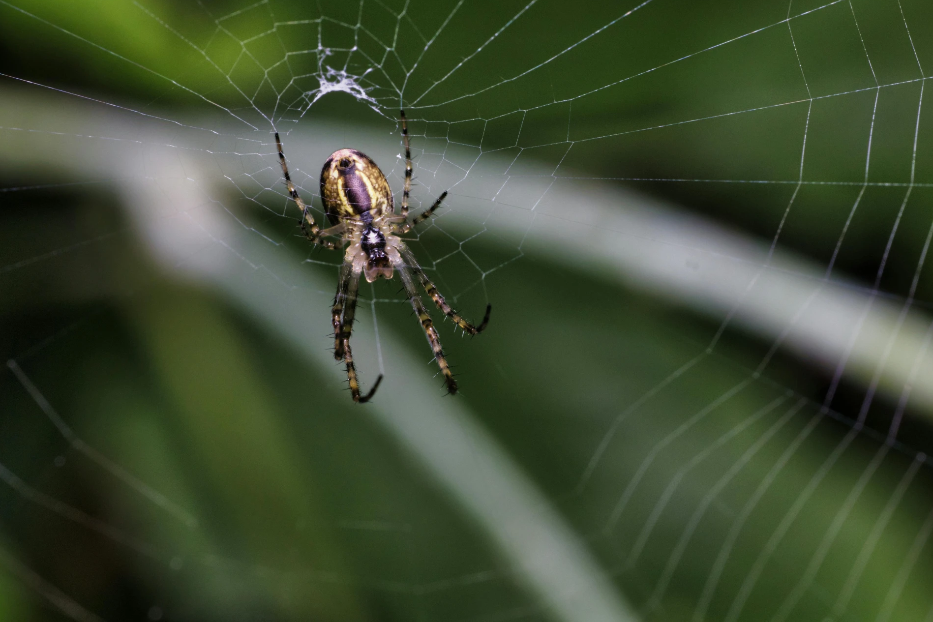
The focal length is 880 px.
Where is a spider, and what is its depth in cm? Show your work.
Location: (373, 247)
Endpoints: (338, 150), (449, 392)
Span in pixels = √((449 - 338)² + (392 - 150)²) = 266 px
Physical span ≈ 1.7 cm
Depth = focal length × physical span / span in pixels = 880 × 1.7 / 266 = 5.6 cm
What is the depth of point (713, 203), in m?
0.05
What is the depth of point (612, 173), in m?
0.05
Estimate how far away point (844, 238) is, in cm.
5.0
